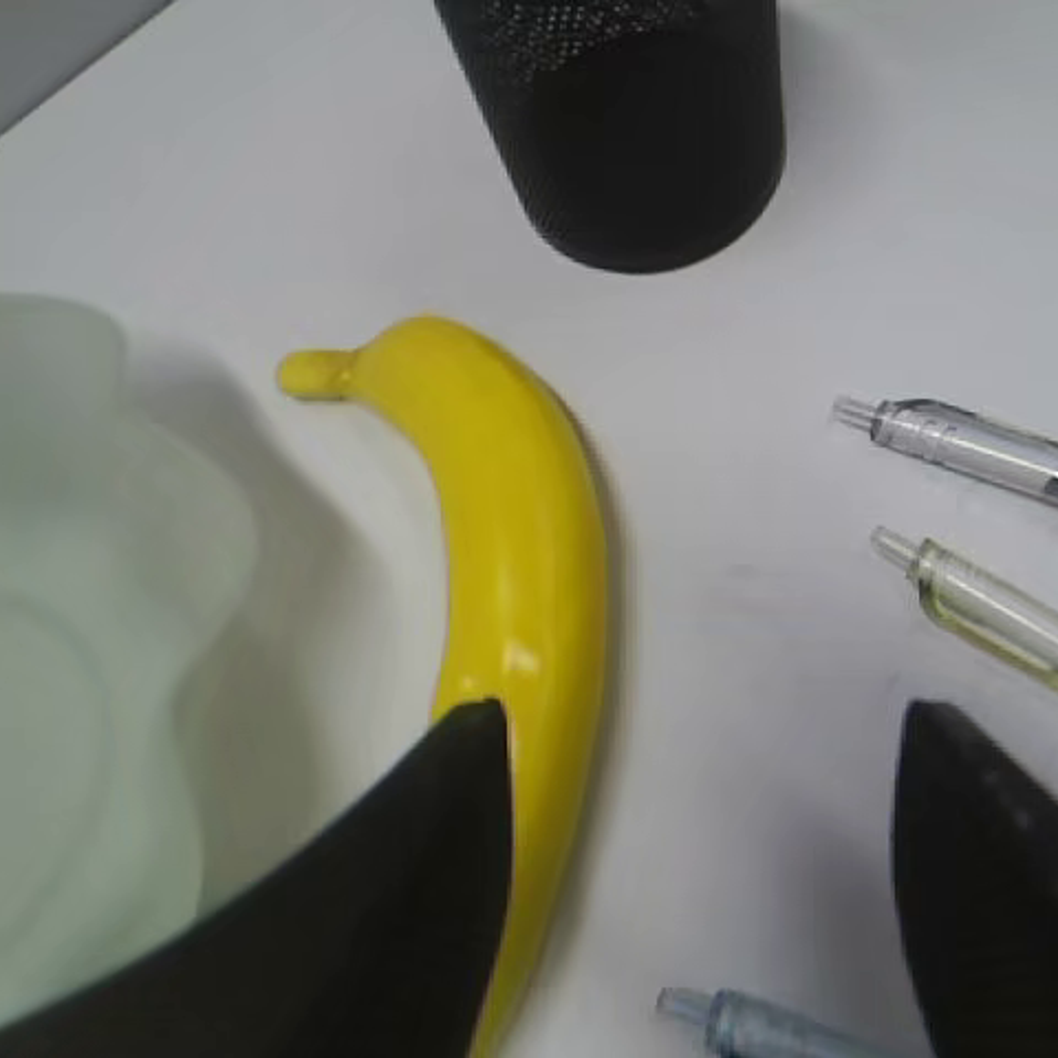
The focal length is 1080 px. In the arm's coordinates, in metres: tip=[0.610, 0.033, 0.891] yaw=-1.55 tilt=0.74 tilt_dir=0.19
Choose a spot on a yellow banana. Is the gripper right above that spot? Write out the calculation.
Yellow banana: pixel (519, 554)
Where the gripper would land: (770, 851)
Offset right in the picture: about -0.052 m
Offset up in the picture: about 0.059 m
Picture right, in the arm's axes = (cos(yaw), sin(yaw)) = (cos(-1.55), sin(-1.55)) = (0.021, -1.000)
Picture up, in the arm's axes = (-sin(yaw), cos(yaw)) = (1.000, 0.021)
Move = offset right * picture right + offset up * picture up = -0.052 * (0.021, -1.000) + 0.059 * (1.000, 0.021) = (0.058, 0.053) m
Target = tip + move = (0.610, 0.033) + (0.058, 0.053) = (0.668, 0.086) m
Distance to move = sqrt(0.058^2 + 0.053^2) = 0.079 m
Lined up (within 0.02 m)? 0.079 >= 0.02, so no
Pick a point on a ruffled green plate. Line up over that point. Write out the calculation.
Ruffled green plate: pixel (80, 664)
Where the gripper would land: (770, 851)
Offset right in the picture: about -0.168 m
Offset up in the picture: about 0.043 m
Picture right, in the arm's axes = (cos(yaw), sin(yaw)) = (cos(-1.55), sin(-1.55)) = (0.021, -1.000)
Picture up, in the arm's axes = (-sin(yaw), cos(yaw)) = (1.000, 0.021)
Move = offset right * picture right + offset up * picture up = -0.168 * (0.021, -1.000) + 0.043 * (1.000, 0.021) = (0.039, 0.169) m
Target = tip + move = (0.610, 0.033) + (0.039, 0.169) = (0.649, 0.202) m
Distance to move = sqrt(0.039^2 + 0.169^2) = 0.173 m
Lined up before the move (within 0.02 m)? 0.173 >= 0.02, so no
